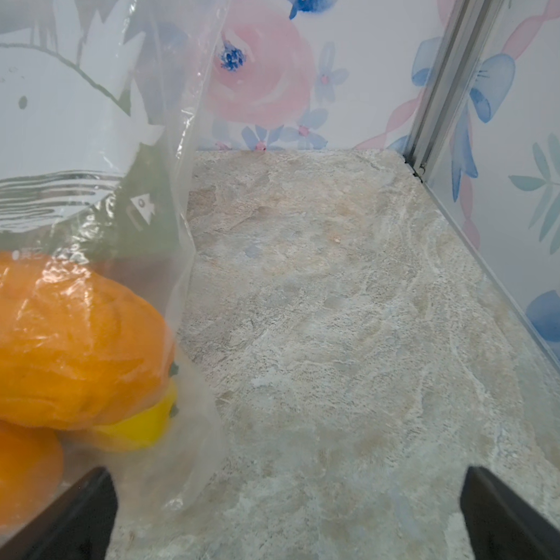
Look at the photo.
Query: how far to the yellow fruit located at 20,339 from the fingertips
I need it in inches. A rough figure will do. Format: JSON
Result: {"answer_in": 4}
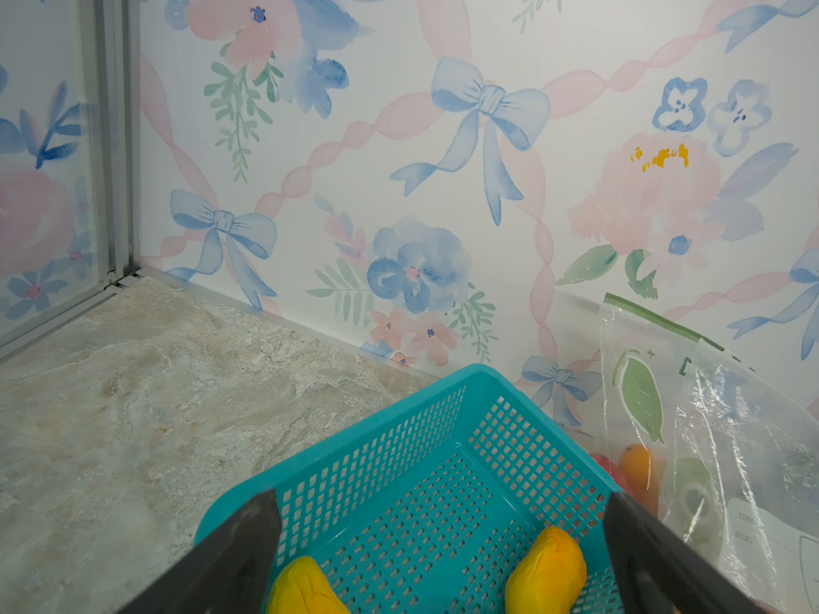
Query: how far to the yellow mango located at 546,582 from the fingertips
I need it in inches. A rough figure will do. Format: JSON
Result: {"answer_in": 12}
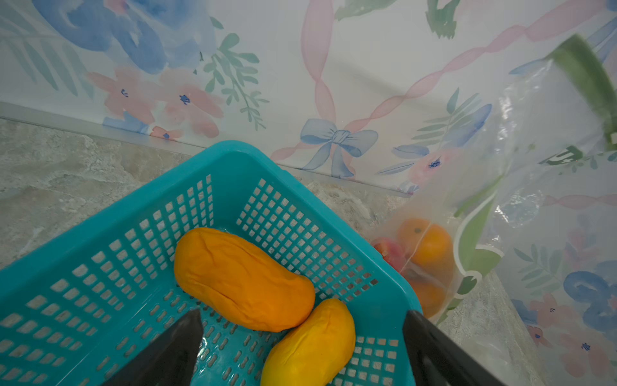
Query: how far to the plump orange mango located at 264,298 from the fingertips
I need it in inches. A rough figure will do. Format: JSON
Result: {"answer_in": 5}
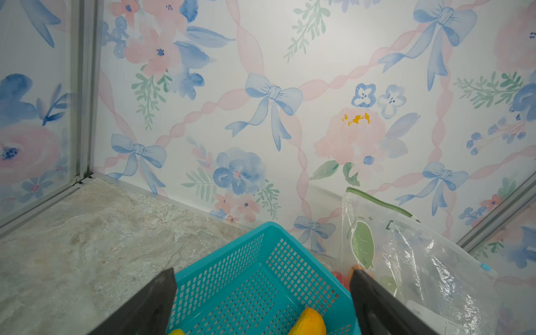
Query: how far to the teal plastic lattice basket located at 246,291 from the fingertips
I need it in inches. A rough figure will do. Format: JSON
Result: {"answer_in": 15}
